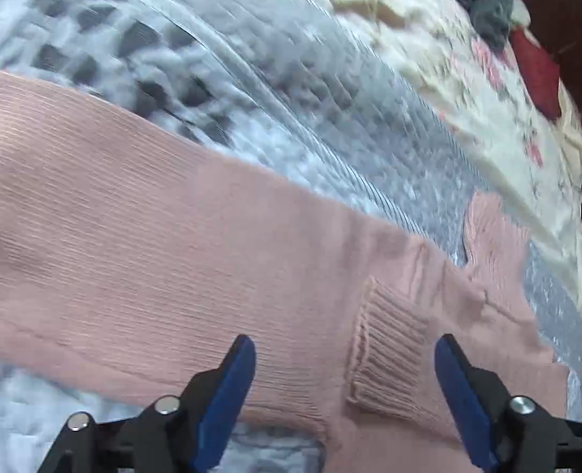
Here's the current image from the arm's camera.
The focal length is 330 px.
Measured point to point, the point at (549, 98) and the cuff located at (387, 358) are 45.9 in apart.
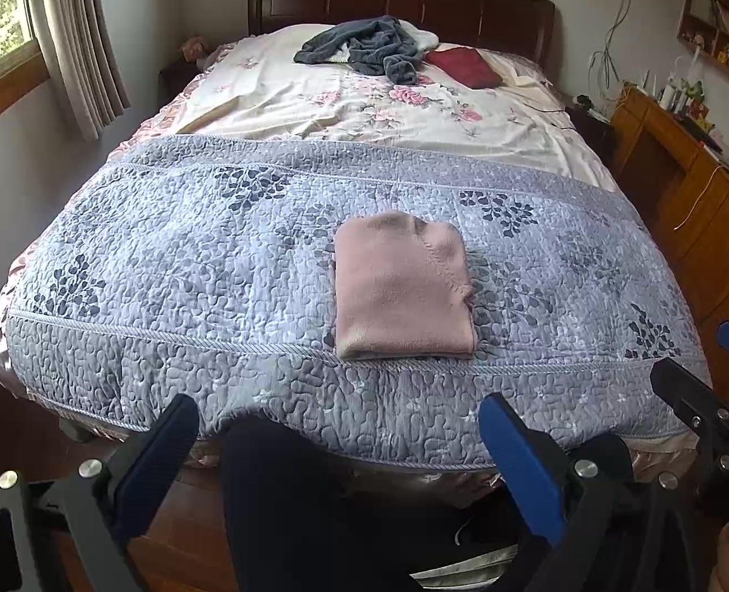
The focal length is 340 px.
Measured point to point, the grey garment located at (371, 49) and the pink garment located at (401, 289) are 49.9 in apart.
